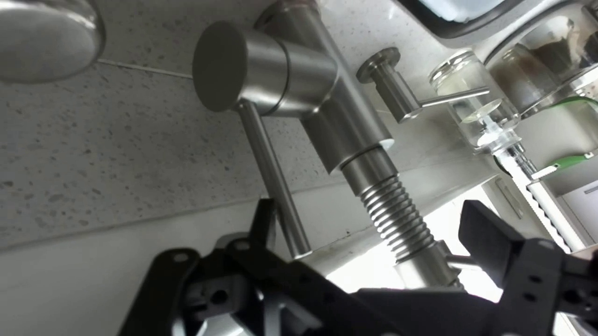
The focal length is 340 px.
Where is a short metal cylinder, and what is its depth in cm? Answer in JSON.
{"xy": [239, 57], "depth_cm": 16.3}
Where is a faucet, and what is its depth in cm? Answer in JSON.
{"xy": [271, 69], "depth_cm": 17.3}
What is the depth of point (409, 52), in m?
0.394
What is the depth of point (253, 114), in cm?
16.9
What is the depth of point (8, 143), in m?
0.146
